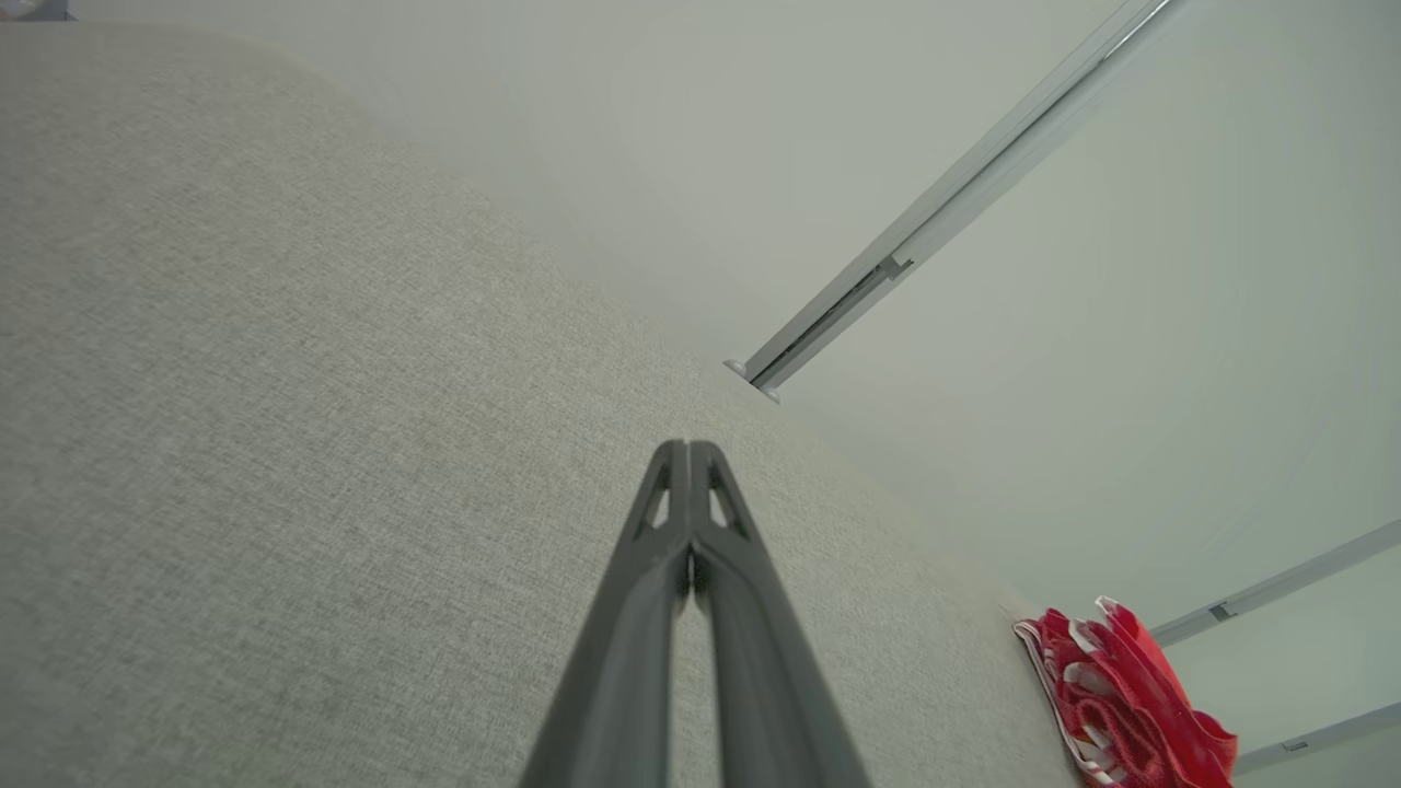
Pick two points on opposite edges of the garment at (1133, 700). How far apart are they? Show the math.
Physical span ≈ 9.1 cm
Edges: (1061, 732), (1178, 681)
Span in the image = sqrt((1178 - 1061)^2 + (732 - 681)^2) = 128 px
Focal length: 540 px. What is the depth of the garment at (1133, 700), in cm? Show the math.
Distance from the camera = focal length * physical span / span in the image = 540 * 9.1 / 128 = 38.4 cm
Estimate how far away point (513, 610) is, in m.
0.18
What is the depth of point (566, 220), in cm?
70.5
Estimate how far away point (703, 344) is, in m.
0.80
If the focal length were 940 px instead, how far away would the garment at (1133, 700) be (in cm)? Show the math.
Distance from the camera = focal length * physical span / span in the image = 940 * 9.1 / 128 = 66.8 cm
